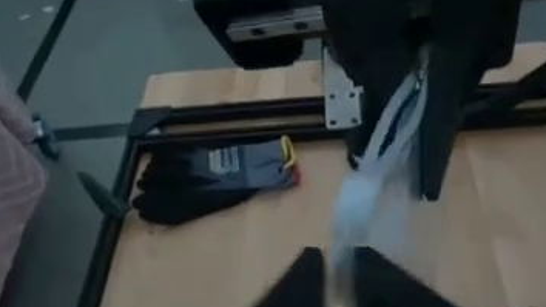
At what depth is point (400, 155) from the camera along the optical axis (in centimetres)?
16.4

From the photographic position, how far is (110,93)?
6.819 ft

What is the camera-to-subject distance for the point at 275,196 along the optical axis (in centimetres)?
67.0

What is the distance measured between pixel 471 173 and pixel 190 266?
381 mm

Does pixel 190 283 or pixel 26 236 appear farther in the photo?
pixel 26 236

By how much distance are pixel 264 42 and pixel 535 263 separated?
1.526ft

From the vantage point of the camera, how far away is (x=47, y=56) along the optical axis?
2.330 metres

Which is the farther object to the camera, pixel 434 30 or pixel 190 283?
pixel 190 283

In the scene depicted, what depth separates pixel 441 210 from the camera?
61.4cm

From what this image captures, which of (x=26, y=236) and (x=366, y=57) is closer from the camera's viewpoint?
(x=366, y=57)

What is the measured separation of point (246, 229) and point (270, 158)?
10.9 cm

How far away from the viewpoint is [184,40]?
2.254 metres

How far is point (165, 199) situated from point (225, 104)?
0.628 ft

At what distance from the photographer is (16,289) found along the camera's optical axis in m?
1.439

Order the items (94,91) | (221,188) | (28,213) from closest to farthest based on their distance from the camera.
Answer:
(221,188), (28,213), (94,91)

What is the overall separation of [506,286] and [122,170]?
52.6cm

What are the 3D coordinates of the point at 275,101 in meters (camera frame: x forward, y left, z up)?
(0.774, -0.004, 0.079)

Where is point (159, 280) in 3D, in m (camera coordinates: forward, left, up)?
(0.612, 0.139, -0.156)

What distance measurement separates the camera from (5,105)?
4.565 feet

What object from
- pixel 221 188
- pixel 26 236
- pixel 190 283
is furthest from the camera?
pixel 26 236

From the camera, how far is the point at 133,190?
710mm

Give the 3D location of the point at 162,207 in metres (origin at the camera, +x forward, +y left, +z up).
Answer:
(0.668, 0.146, -0.072)

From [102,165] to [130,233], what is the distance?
115.3 centimetres
